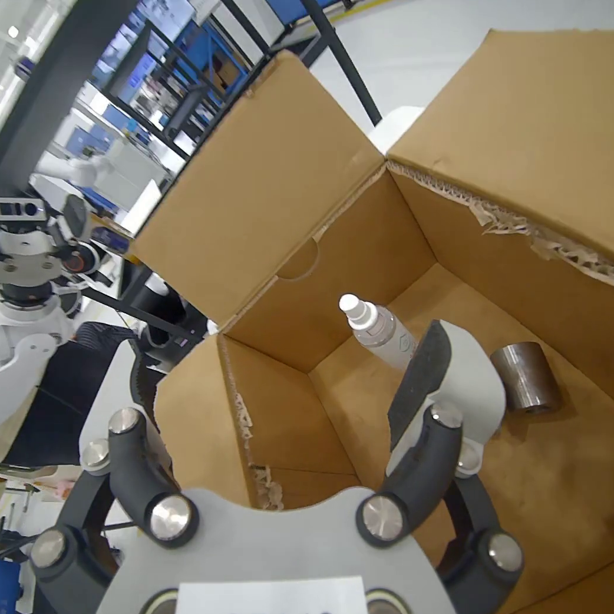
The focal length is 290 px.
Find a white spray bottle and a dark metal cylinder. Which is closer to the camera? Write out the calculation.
White spray bottle: at (375, 330), depth ≈ 24.2 cm
Dark metal cylinder: at (525, 377), depth ≈ 21.7 cm
Comparison: 21.7 < 24.2
Closer: dark metal cylinder
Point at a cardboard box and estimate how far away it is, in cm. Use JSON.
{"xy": [540, 148], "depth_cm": 15.5}
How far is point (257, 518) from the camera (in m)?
0.058
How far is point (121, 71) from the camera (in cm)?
106.2
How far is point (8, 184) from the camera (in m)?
0.538
